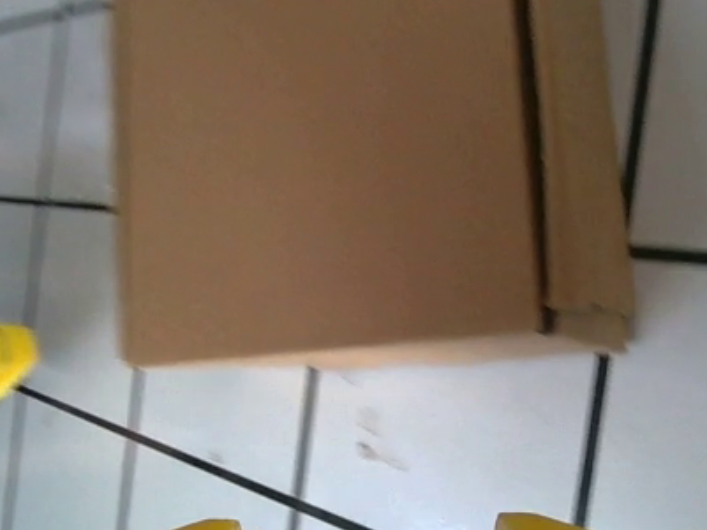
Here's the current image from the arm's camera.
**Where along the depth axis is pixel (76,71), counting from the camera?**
Around 36 centimetres.

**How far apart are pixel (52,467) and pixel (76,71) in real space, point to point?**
Around 20 centimetres.

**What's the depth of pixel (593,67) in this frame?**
Around 18 centimetres.

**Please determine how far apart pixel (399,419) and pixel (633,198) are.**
Around 10 centimetres.

